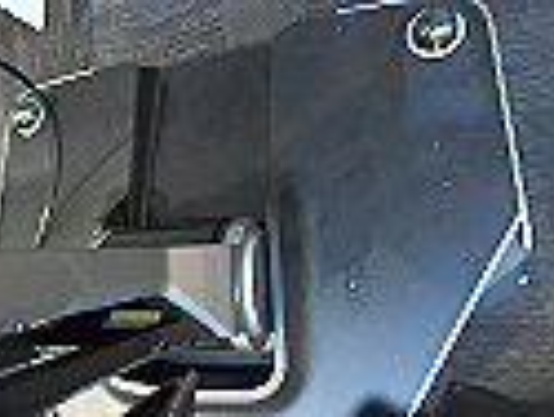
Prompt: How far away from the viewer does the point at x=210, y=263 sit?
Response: 29.8 cm

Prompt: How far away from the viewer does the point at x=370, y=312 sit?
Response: 37.6 cm

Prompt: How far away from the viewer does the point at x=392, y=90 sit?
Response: 41.5 cm

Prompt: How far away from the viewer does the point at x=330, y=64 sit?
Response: 44.0 cm

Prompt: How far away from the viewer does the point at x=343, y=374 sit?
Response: 36.9 cm

